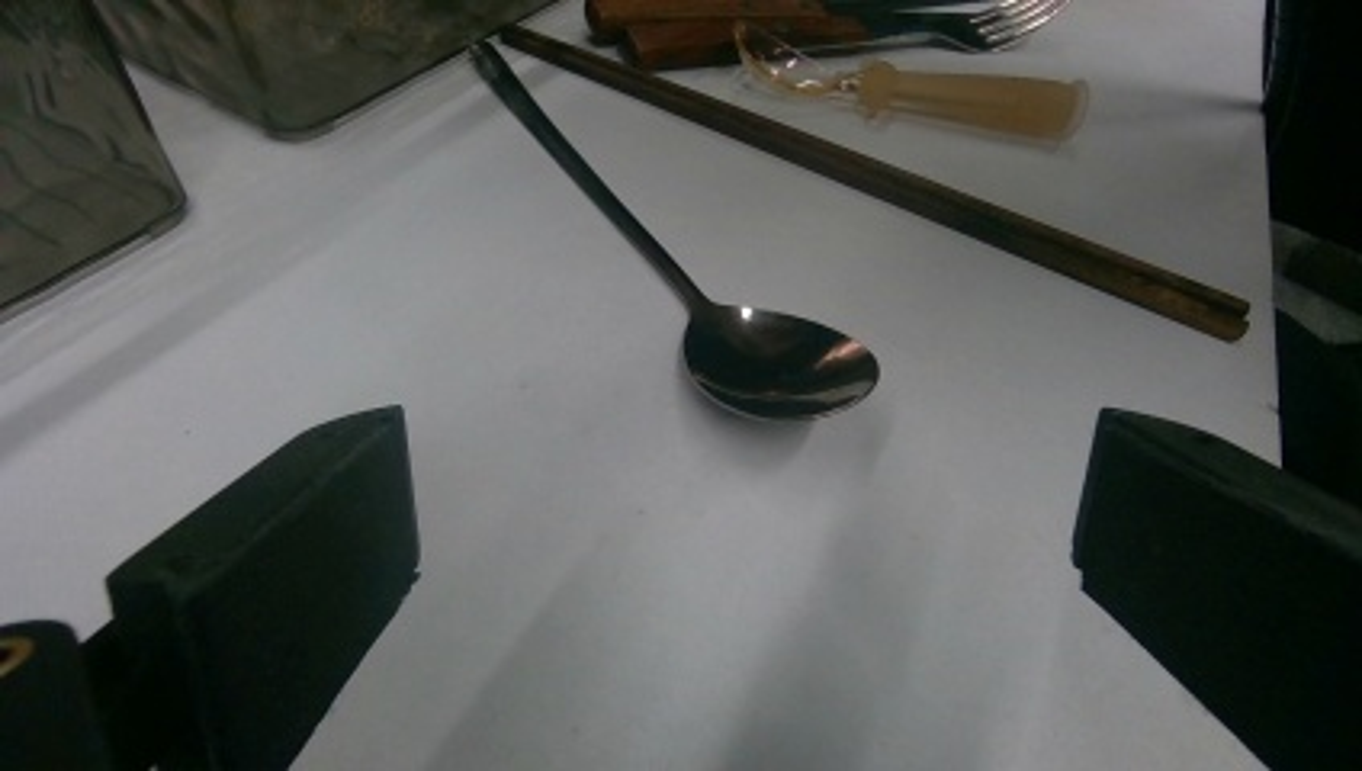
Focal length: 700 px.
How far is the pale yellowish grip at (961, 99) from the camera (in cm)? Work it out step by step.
Actual size ≈ 8.2 cm
Edges: (858, 90), (1085, 112)
Apparent size = √((1085 - 858)² + (112 - 90)²) = 228 px
Depth = focal length · actual size / apparent size = 700 · 8.2 / 228 = 25.2 cm
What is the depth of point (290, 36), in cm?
17.8
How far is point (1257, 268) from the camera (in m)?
0.224
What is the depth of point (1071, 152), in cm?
25.3
